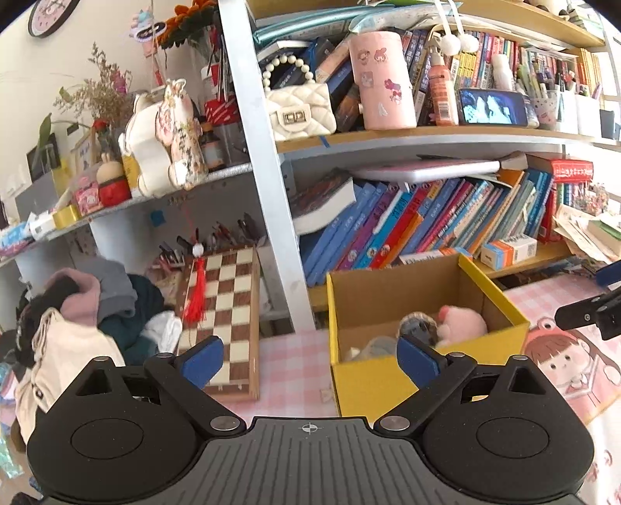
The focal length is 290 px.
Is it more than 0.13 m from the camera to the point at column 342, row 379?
yes
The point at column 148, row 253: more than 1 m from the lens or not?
no
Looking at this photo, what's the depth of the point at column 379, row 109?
0.382 m
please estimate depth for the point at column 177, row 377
0.077 m
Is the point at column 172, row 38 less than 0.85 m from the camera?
yes
